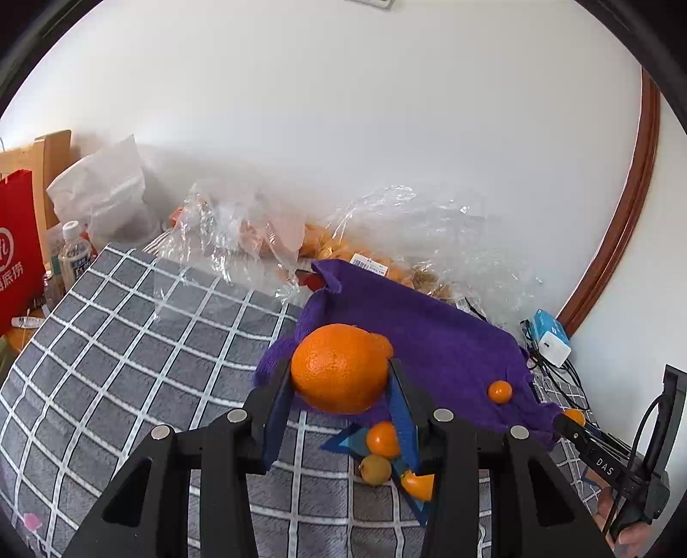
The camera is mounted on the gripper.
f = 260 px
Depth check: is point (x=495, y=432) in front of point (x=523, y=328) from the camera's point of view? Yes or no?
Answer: yes
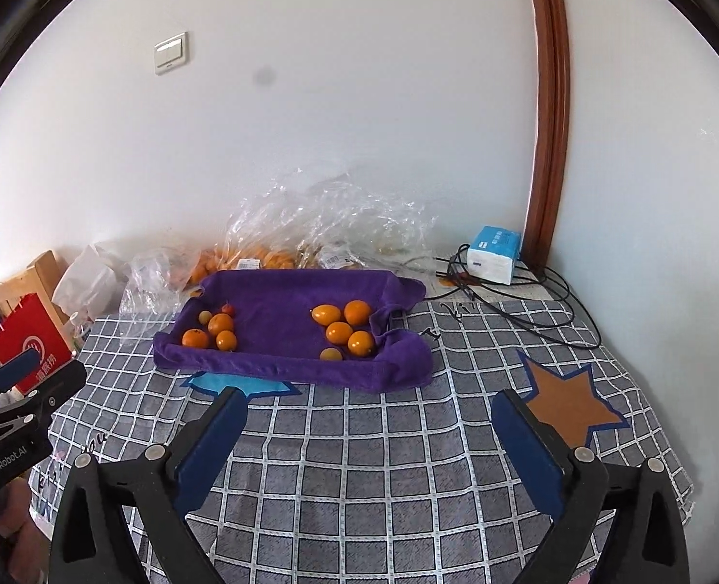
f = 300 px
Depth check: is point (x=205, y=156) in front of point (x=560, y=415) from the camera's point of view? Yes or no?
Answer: no
